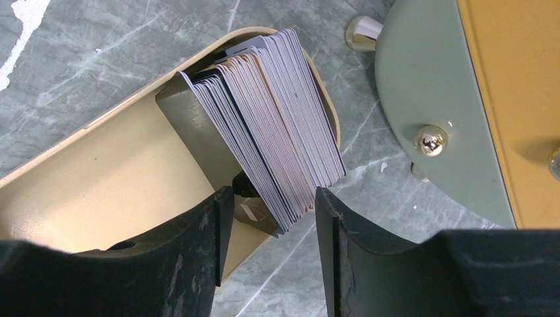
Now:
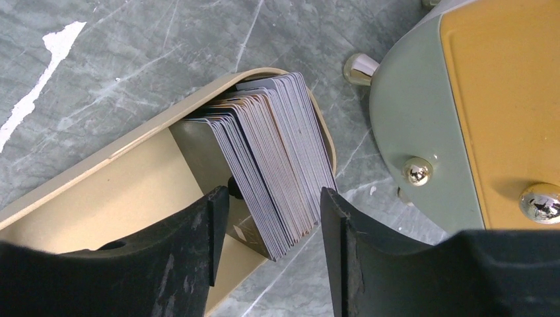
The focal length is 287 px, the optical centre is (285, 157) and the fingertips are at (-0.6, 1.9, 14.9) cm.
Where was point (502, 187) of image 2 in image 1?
[528, 150]
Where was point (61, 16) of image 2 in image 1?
out of view
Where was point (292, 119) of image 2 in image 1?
[286, 81]
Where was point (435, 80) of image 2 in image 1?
[446, 32]
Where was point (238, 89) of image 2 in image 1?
[228, 54]
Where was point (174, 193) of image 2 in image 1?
[170, 173]
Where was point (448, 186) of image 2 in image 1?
[465, 155]
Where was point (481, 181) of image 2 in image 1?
[503, 147]
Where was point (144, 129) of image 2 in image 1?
[126, 99]
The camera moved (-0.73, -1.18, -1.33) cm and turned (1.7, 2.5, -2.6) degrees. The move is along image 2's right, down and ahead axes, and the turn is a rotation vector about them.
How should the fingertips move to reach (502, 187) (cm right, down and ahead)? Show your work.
Match in image 1: (528, 150)
Lens distortion: small
Without the rotation = (528, 150) rotated by (-1.7, -2.5, 2.6) degrees = (507, 169)
Shift in y = 169 − 187 = -18 px
Pixels from centre = 169 − 157 = 12 px
Depth = (focal length × move down − pixels from centre × move ahead) ÷ shift = (287 × (-1.18) − 12 × (-1.33)) ÷ (-18) = (-338.66 − (-15.96)) ÷ (-18) = -322.7 ÷ (-18) = 17.9 cm
Right of the camera ≈ 13.7 cm
Down from the camera ≈ 1.9 cm
From the fingertips = (right, down, depth) − fingertips = (13.7, 1.9, 17.9) − (-0.6, 1.9, 14.9) = (14.3, 0.0, 3.0) cm
Would closing now pinch that exact spot? no
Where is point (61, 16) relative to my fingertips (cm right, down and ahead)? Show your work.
Match in image 1: out of view, so can't triangulate
Estimated depth ≈ 13.7 cm
Right of the camera = (x − centre x) × depth ÷ focal length = (61 − 285) × 13.7 ÷ 287 = -10.7 cm
Down from the camera = (y − centre y) × depth ÷ focal length = (16 − 157) × 13.7 ÷ 287 = -6.7 cm
From the fingertips = (right, down, depth) − fingertips = (-10.7, -6.7, 13.7) − (-0.6, 1.9, 14.9) = (-10.1, -8.6, -1.2) cm
Would closing now pinch that exact spot? no
